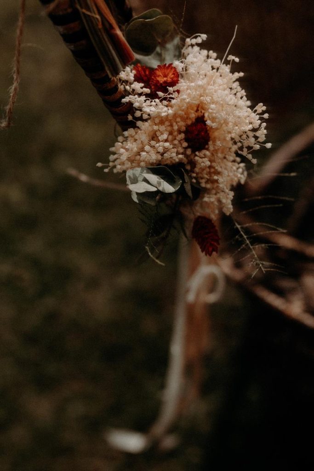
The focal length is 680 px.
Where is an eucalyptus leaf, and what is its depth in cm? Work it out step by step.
Location: (148, 33)
Edges: (128, 43), (173, 21)
Size in the image = √((173 − 128)² + (43 − 21)²) = 50 px
Real size ≈ 3.6 cm
Distance = focal length × real size / size in the image = 680 × 3.6 / 50 = 49.0 cm
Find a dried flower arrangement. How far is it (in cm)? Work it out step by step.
Location: (186, 136)
Edges: (168, 17), (207, 255)
Size in the image = √((207 − 168)² + (255 − 17)²) = 241 px
Real size ≈ 17.1 cm
Distance = focal length × real size / size in the image = 680 × 17.1 / 241 = 48.2 cm
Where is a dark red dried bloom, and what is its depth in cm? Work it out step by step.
Location: (205, 235)
Edges: (198, 215), (212, 252)
Size in the image = √((212 − 198)² + (252 − 215)²) = 40 px
Real size ≈ 2.8 cm
Distance = focal length × real size / size in the image = 680 × 2.8 / 40 = 47.6 cm
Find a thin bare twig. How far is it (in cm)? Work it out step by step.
Location: (96, 180)
Edges: (66, 172), (129, 191)
Size in the image = √((129 − 66)² + (191 − 172)²) = 66 px
Real size ≈ 5.9 cm
Distance = focal length × real size / size in the image = 680 × 5.9 / 66 = 60.8 cm
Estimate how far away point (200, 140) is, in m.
0.47
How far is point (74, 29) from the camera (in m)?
0.44
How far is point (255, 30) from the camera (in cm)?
76.2
